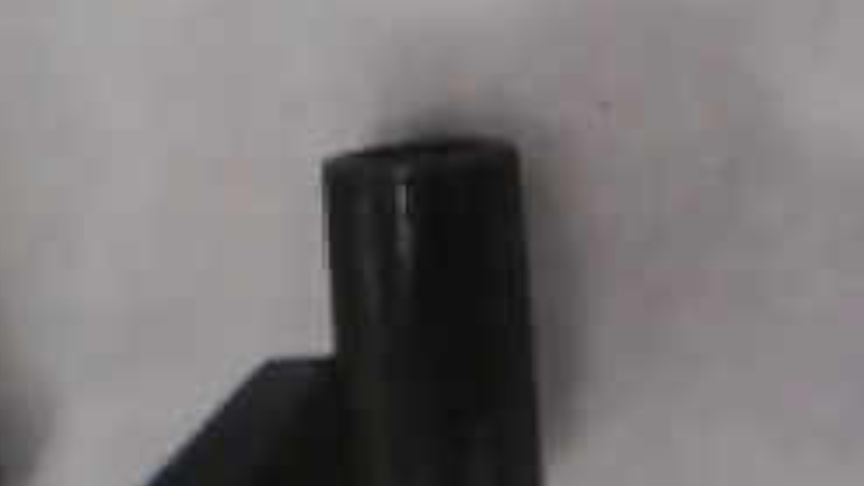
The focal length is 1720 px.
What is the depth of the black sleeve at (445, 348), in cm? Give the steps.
True span ≈ 1.7 cm
Endpoints: (330, 356), (532, 343)
Span in pixels = √((532 − 330)² + (356 − 343)²) = 202 px
Depth = focal length × true span / span in pixels = 1720 × 1.7 / 202 = 14.5 cm
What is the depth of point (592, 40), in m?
0.151
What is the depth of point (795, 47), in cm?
15.0
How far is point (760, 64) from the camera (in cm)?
15.1
